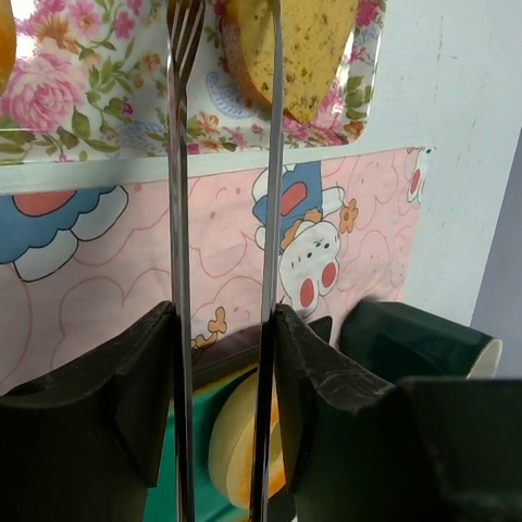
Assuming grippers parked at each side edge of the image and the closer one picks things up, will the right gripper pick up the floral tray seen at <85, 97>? no
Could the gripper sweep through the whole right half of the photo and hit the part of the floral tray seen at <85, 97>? no
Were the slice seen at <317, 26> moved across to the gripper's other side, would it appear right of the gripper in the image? no
